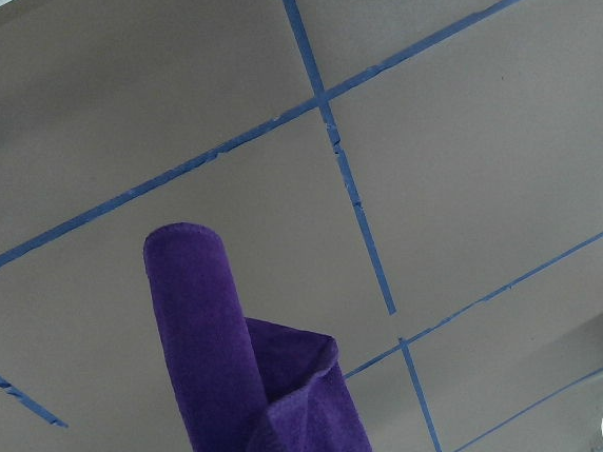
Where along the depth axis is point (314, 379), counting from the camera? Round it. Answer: 24 centimeters
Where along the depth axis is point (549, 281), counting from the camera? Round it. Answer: 74 centimeters
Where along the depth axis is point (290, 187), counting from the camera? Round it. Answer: 48 centimeters
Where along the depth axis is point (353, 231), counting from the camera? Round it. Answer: 54 centimeters
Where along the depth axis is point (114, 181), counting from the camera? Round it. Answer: 41 centimeters
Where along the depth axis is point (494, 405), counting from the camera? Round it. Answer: 90 centimeters
